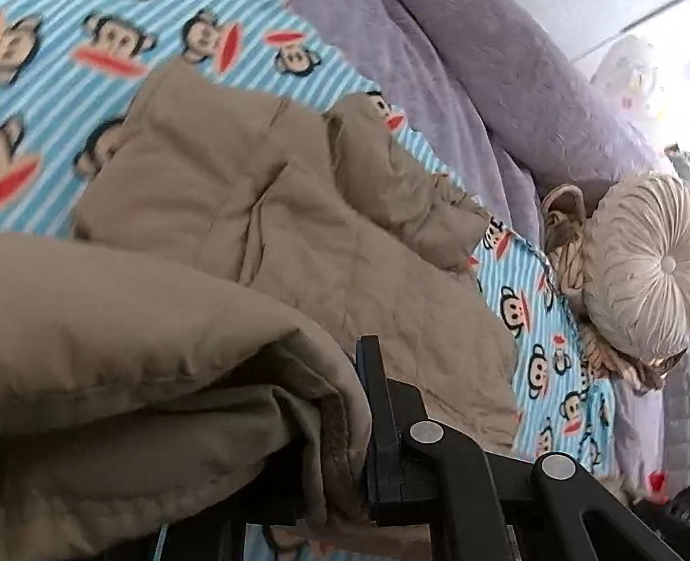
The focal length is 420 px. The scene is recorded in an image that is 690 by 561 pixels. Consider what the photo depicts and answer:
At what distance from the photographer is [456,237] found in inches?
19.32

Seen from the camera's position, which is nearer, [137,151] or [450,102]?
[137,151]

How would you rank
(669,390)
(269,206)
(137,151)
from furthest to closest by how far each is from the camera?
(669,390)
(269,206)
(137,151)

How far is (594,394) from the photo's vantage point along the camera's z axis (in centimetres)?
71.3

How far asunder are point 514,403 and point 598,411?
14.17 inches

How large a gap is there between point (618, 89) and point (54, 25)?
2251 mm

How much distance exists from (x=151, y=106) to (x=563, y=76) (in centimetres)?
76.6

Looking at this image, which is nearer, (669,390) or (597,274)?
(597,274)

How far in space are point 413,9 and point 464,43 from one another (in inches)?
4.64

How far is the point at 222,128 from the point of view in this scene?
30.9cm

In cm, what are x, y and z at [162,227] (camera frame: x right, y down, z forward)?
(-12.3, -3.4, 26.7)

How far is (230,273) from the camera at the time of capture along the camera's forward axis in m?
0.299

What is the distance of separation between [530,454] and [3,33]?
0.824 metres

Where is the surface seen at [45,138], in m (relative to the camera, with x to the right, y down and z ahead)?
(-0.231, -0.103, 0.253)

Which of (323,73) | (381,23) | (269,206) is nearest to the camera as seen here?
(269,206)

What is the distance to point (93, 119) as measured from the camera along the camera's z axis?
283 mm

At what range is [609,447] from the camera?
68.5 centimetres

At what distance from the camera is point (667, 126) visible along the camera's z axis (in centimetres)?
159.3

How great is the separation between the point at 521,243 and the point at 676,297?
0.371m

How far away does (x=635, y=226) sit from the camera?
2.181 feet

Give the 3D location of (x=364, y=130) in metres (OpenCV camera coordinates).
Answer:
(0.021, -0.155, 0.423)

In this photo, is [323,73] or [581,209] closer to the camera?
[323,73]

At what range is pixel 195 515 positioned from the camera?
6.6cm
